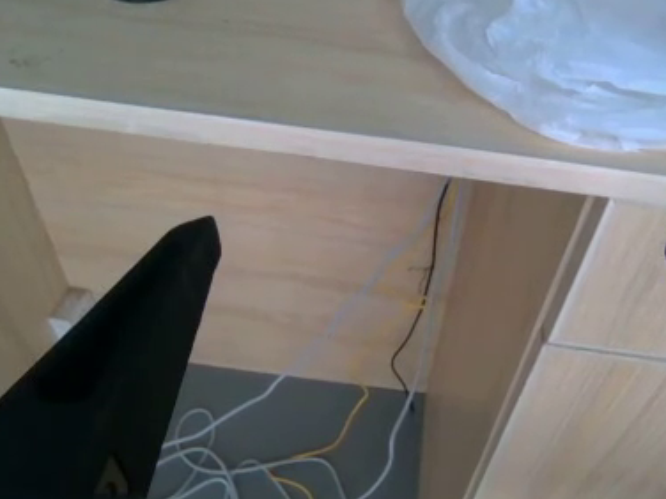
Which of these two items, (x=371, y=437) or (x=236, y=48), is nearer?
(x=236, y=48)

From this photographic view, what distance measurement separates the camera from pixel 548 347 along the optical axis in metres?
0.376

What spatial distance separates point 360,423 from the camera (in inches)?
45.96

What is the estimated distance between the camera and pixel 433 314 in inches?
39.96

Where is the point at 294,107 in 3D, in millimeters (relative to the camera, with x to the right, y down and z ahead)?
(-18, -71, 297)

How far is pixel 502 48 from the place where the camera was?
11.38 inches

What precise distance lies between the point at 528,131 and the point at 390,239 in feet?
2.185

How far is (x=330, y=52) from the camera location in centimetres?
35.4

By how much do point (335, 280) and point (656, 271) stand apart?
749mm

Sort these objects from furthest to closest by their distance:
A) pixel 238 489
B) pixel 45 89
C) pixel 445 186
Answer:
pixel 238 489
pixel 445 186
pixel 45 89

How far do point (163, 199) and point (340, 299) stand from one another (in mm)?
348

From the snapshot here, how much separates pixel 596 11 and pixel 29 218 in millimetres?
981

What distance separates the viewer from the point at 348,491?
1.090m

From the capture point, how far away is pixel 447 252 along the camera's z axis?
0.911m

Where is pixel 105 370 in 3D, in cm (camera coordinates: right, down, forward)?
(-3.3, 1.8, 9.0)

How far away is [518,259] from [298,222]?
52.6 centimetres

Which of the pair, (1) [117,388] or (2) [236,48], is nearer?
(1) [117,388]

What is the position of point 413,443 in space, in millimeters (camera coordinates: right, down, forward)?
(162, 384, 1138)

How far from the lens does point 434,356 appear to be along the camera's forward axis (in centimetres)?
105.3

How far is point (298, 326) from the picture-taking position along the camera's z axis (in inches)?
45.12

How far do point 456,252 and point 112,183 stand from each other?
558 mm

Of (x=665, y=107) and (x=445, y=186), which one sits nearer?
(x=665, y=107)

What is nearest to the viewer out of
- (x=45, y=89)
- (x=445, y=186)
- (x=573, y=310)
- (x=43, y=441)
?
(x=43, y=441)
